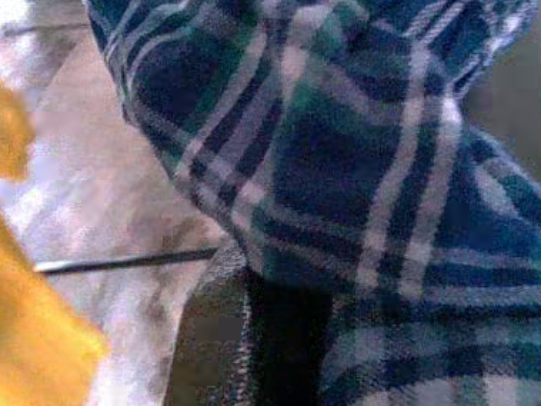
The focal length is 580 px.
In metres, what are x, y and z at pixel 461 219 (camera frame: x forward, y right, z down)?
(0.059, 0.019, 0.002)

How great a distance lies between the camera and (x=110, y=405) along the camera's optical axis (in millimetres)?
811

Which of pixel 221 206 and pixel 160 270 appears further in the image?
pixel 160 270

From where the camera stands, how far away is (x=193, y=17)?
0.233ft

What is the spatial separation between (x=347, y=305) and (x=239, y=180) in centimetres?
1.8

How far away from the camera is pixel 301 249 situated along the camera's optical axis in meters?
0.063

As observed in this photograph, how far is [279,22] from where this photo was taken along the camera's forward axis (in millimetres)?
67

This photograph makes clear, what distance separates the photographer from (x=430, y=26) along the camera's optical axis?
0.233ft

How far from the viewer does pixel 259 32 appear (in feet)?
0.224

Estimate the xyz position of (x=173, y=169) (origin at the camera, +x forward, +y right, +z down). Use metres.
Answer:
(0.071, -0.012, -0.004)

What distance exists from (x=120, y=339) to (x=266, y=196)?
849mm

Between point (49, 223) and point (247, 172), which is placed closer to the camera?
point (247, 172)

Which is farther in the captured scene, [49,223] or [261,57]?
[49,223]

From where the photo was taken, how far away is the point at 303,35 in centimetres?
6.5

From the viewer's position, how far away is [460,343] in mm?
59

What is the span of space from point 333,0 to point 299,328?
0.038 meters

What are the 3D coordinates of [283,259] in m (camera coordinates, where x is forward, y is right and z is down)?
(0.064, 0.001, 0.006)

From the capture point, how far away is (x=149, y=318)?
0.880 metres

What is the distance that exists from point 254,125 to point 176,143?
11 mm
